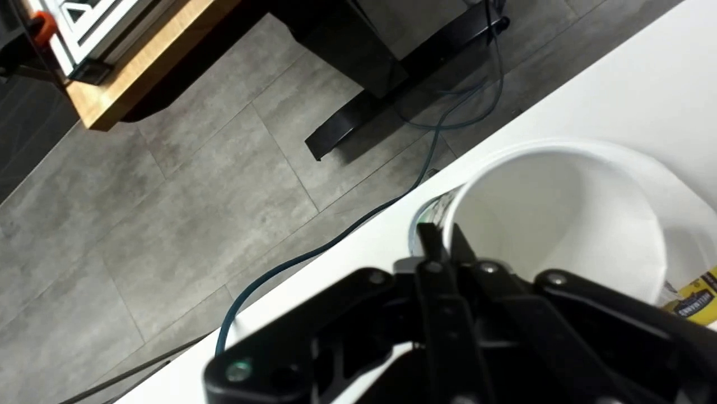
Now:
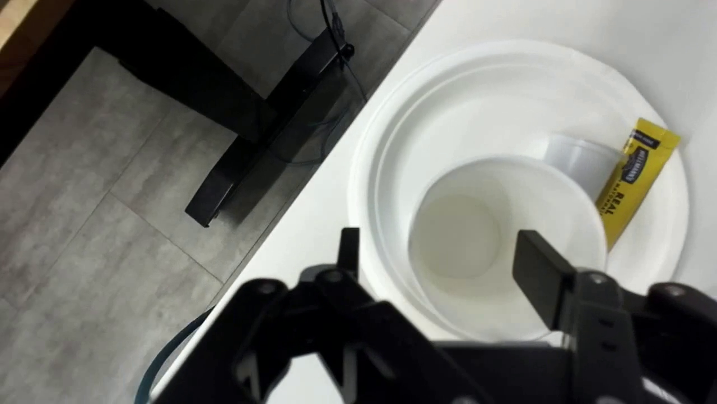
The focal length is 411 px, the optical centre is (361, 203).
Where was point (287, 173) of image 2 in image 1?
[402, 131]
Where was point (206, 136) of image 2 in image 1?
[341, 76]
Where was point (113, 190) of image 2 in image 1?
[254, 102]
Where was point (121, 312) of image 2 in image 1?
[236, 207]
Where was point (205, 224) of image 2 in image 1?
[318, 158]
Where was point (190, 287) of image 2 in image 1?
[293, 205]
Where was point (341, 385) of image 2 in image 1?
on the gripper
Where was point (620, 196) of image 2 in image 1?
hidden
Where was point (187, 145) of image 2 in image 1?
[323, 79]
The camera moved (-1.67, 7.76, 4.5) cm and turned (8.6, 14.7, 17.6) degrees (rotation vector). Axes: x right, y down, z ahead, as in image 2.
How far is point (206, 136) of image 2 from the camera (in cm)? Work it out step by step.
Same point in image 1: (341, 76)
Lens distortion: small
Corrected for the turn = (341, 76) rotated by (-8.6, -14.7, -17.6) degrees = (206, 164)
Disparity in y = 164 − 136 = 28 px
Pixels from centre = 164 − 203 = -39 px
Depth = (focal length × move down − pixels from centre × move ahead) ÷ disparity = (411 × 7.76 − (-39) × 4.5) ÷ 28 = (3189.36 − (-175.5)) ÷ 28 = 3364.86 ÷ 28 = 120.2 cm
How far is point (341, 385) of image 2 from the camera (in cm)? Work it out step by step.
Same point in image 1: it moves with the camera, so can't triangulate
Estimated depth ≈ 10.7 cm
